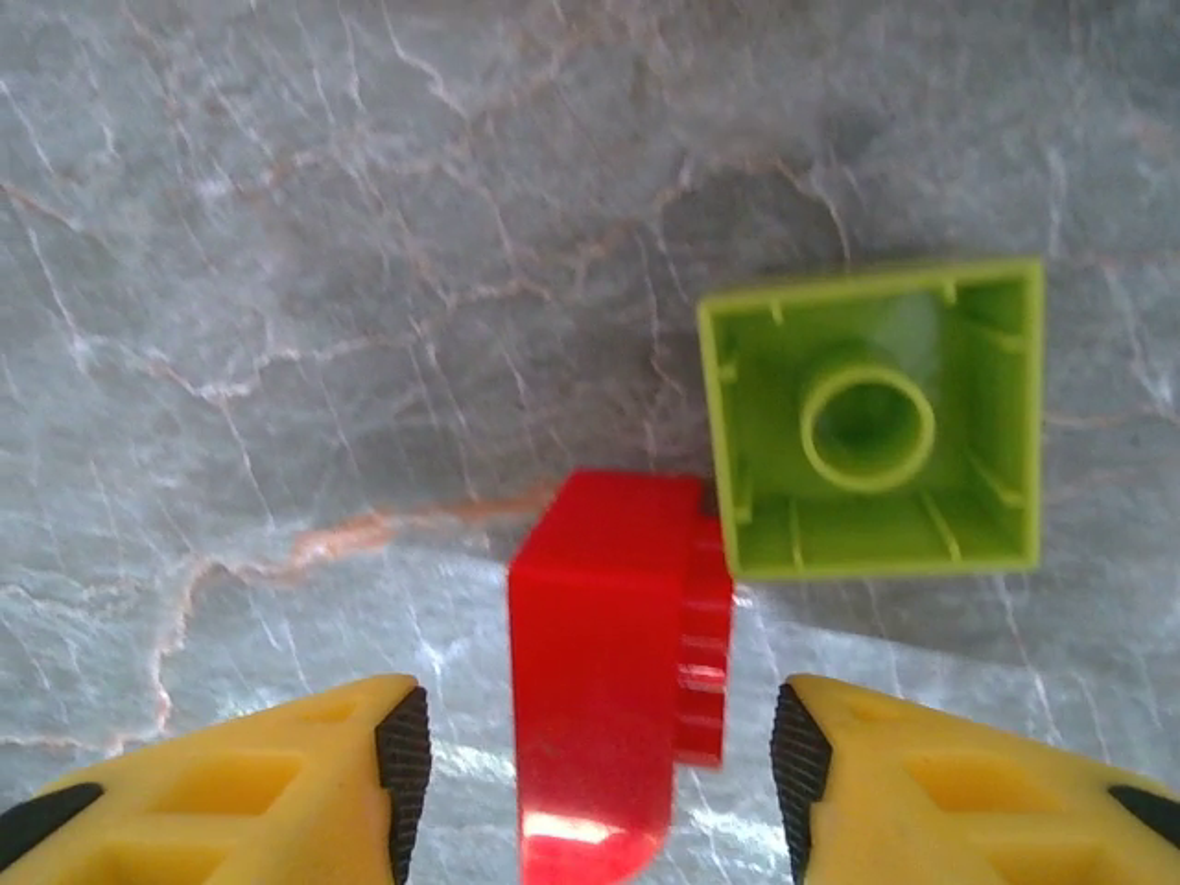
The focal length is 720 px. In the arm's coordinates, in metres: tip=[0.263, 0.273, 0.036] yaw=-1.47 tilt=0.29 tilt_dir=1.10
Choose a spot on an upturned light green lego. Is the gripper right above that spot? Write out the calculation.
Upturned light green lego: at (873, 419)
Where the gripper would land: (600, 707)
Offset right in the image ≈ 0.031 m
Offset up in the image ≈ 0.038 m
Image right, in the arm's axes = (cos(yaw), sin(yaw)) = (cos(-1.47), sin(-1.47)) = (0.101, -0.995)
Image up, in the arm's axes = (-sin(yaw), cos(yaw)) = (0.995, 0.101)
Move = offset right × image right + offset up × image up = 0.031 × (0.101, -0.995) + 0.038 × (0.995, 0.101) = (0.041, -0.027) m
New position = tip + move = (0.263, 0.273) + (0.041, -0.027) = (0.304, 0.246) m
Length of the move = √(0.041² + (-0.027)²) = 0.049 m
Lined up (within 0.02 m)? 0.049 ≥ 0.02, so no
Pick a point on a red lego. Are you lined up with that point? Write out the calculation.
Red lego: at (618, 692)
Where the gripper would land: (600, 707)
Offset right in the image ≈ 0.005 m
Offset up in the image ≈ 0.012 m
Image right, in the arm's axes = (cos(yaw), sin(yaw)) = (cos(-1.47), sin(-1.47)) = (0.101, -0.995)
Image up, in the arm's axes = (-sin(yaw), cos(yaw)) = (0.995, 0.101)
Move = offset right × image right + offset up × image up = 0.005 × (0.101, -0.995) + 0.012 × (0.995, 0.101) = (0.012, -0.004) m
New position = tip + move = (0.263, 0.273) + (0.012, -0.004) = (0.275, 0.269) m
Length of the move = √(0.012² + (-0.004)²) = 0.013 m
Lined up (within 0.02 m)? 0.013 < 0.02, so yes
